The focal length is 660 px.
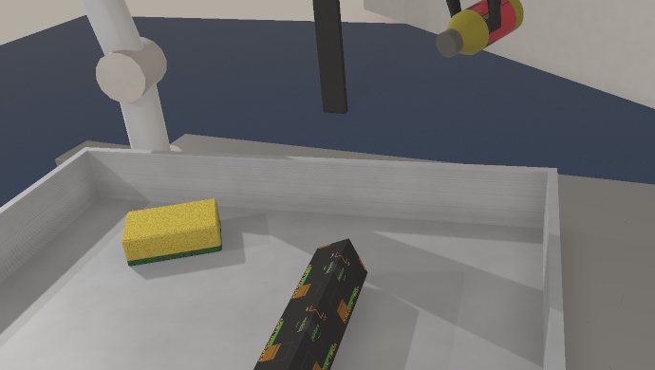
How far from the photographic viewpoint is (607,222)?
0.747 meters

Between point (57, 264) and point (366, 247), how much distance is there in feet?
1.178

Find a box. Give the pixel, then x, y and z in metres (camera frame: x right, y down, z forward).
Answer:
(308, 333), at (-0.015, 0.122, 0.540)

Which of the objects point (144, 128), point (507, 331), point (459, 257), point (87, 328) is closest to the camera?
point (507, 331)

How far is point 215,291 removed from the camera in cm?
68.9

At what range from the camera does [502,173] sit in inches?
28.50

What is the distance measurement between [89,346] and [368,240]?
314 millimetres

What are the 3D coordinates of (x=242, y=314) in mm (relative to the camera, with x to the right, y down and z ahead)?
(-84, 129, 651)

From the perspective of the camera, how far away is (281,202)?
2.708ft

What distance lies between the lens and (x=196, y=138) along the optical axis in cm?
107.2

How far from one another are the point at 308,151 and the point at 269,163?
0.195 m

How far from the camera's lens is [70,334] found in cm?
64.7

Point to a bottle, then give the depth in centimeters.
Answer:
(477, 27), 74.6 centimeters

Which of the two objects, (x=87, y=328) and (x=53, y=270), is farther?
(x=53, y=270)

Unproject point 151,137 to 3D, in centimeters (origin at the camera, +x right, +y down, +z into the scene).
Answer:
(-24.0, -6.5, 89.9)

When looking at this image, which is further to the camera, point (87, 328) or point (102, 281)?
point (102, 281)

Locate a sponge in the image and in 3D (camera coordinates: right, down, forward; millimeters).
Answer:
(172,231), at (-174, 53, 738)

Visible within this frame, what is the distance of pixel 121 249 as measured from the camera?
30.79 inches

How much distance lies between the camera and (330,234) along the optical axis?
769mm

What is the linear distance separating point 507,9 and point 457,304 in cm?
35.9
